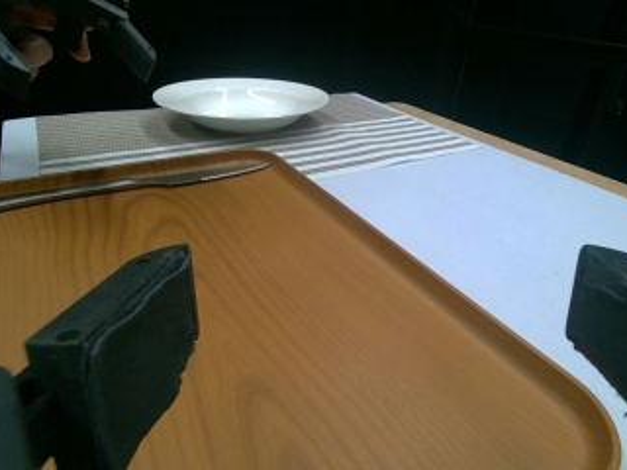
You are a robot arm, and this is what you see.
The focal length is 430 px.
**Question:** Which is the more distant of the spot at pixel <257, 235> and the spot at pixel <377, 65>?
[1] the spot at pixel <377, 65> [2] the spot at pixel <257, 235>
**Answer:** 1

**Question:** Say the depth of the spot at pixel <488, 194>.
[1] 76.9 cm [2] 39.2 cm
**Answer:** 2

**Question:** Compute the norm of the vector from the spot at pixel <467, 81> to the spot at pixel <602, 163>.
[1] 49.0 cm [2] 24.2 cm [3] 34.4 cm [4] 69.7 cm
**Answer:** 1

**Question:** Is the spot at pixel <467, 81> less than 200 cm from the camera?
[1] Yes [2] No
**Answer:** 1

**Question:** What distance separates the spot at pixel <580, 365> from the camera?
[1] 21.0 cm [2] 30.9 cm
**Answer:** 1

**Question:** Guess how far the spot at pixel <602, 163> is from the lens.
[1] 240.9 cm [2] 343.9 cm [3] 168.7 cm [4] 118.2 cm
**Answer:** 4

